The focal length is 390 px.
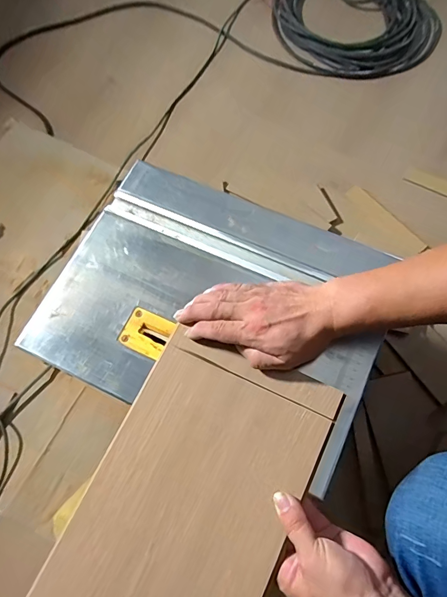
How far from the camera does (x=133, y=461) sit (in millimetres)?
407

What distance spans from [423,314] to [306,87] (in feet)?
2.721

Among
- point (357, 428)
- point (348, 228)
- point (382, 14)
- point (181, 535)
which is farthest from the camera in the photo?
point (382, 14)

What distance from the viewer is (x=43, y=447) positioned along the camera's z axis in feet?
2.378

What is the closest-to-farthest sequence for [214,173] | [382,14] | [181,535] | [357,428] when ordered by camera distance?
1. [181,535]
2. [357,428]
3. [214,173]
4. [382,14]

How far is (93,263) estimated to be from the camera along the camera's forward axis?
1.694 ft

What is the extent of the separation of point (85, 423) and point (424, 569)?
24.06 inches

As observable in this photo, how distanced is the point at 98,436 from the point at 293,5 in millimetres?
1219

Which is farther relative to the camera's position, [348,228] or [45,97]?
[45,97]

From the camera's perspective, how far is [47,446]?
726 mm

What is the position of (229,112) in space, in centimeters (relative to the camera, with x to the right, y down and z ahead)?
(1.5, -42.3, 90.8)

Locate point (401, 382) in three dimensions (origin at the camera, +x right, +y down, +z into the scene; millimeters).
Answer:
(321, 151, 668)

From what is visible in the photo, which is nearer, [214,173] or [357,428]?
[357,428]

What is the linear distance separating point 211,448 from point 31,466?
47.2cm

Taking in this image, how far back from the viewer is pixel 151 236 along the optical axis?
51.8 centimetres

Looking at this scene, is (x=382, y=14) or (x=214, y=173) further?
(x=382, y=14)

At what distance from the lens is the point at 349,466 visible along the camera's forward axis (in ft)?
2.042

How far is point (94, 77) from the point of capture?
1.029 meters

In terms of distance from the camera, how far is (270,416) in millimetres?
411

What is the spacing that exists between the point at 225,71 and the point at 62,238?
0.589 metres

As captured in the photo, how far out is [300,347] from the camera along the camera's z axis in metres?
0.398

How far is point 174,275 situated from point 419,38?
100.5 centimetres

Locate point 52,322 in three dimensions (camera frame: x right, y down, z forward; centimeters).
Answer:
(-20.9, 3.1, 49.2)
